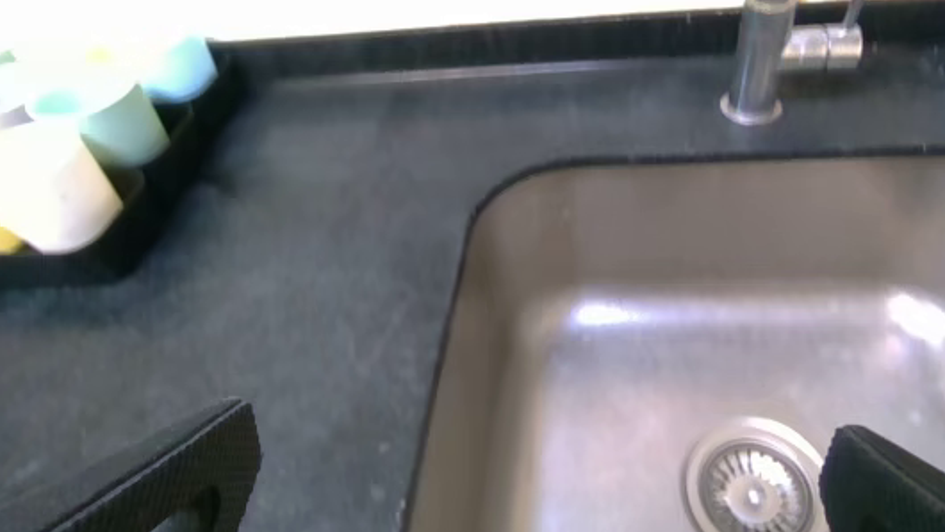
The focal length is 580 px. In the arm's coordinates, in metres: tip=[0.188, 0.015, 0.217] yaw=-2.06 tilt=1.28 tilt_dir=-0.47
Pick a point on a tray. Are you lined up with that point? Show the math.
Tray: pixel (141, 207)
Spot straight below the gripper: below the picture
Offset right in the picture: about -0.318 m
Offset up in the picture: about 0.224 m
Picture right, in the arm's axes = (cos(yaw), sin(yaw)) = (cos(-2.06), sin(-2.06)) = (-0.470, -0.883)
Picture up, in the arm's axes = (-sin(yaw), cos(yaw)) = (0.883, -0.470)
Move = offset right * picture right + offset up * picture up = -0.318 * (-0.470, -0.883) + 0.224 * (0.883, -0.470) = (0.347, 0.176) m
Target = tip + move = (0.188, 0.015) + (0.347, 0.176) = (0.535, 0.191) m
Length of the move = sqrt(0.347^2 + 0.176^2) = 0.389 m
Lined up (within 0.02 m)? 0.389 >= 0.02, so no
